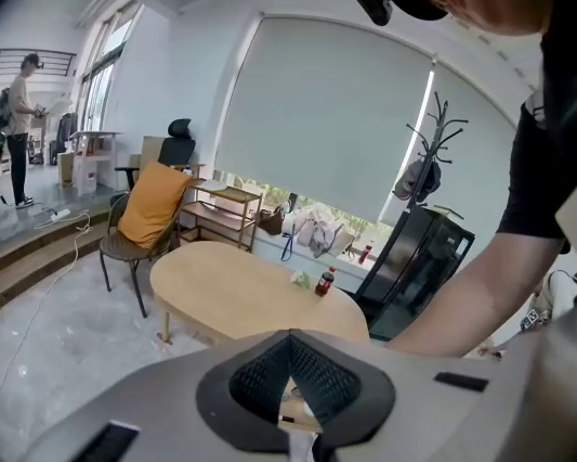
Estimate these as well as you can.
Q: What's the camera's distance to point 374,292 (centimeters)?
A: about 110.2 cm
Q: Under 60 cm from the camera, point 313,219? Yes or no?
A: no
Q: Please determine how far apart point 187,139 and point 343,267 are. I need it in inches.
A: about 72.2 in
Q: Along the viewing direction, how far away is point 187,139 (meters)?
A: about 1.252 m
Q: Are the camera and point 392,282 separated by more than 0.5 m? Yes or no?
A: yes
